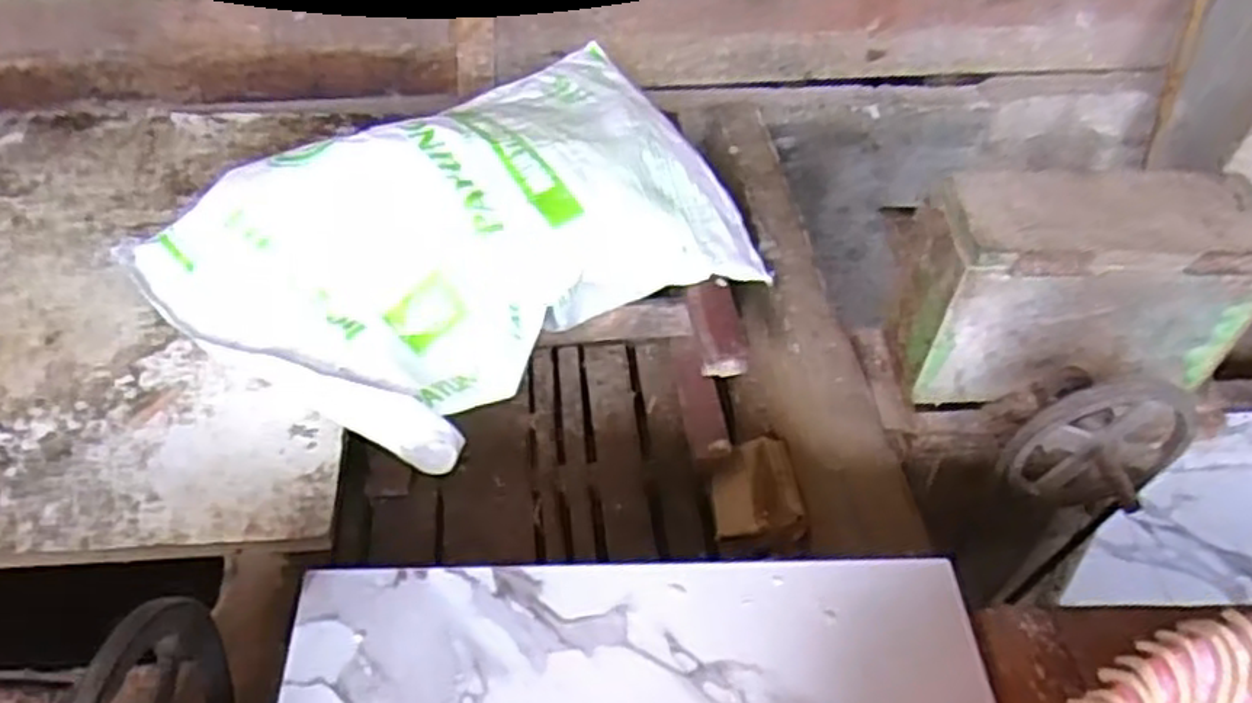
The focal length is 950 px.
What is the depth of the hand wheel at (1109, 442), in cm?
100.8
